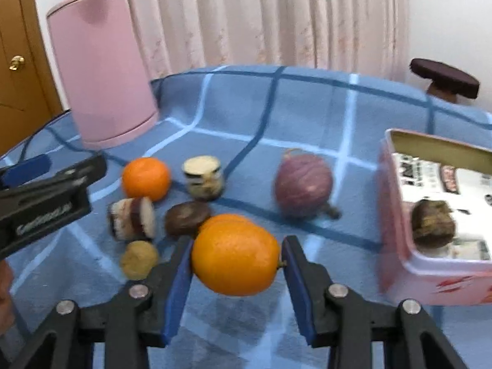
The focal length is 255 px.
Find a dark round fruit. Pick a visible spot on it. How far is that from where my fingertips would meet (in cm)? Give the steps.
Where the fingertips would meet: at (238, 249), depth ≈ 12.9 cm
Dark round fruit: at (187, 217), depth ≈ 17.8 cm
Forward = object depth - fingertip depth = 17.8 - 12.9 = 4.9 cm
Right of the fingertips ≈ -3.6 cm
Down from the fingertips ≈ -0.9 cm
Total distance = √(forward² + right² + down²) = √(4.9² + (-3.6)² + (-0.9)²) = 6.1 cm
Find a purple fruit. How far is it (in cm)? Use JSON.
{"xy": [303, 185], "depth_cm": 17.1}
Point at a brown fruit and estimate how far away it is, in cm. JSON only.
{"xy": [433, 224], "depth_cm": 13.9}
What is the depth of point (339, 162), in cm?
24.6
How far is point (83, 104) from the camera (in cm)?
29.7
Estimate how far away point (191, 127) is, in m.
0.348
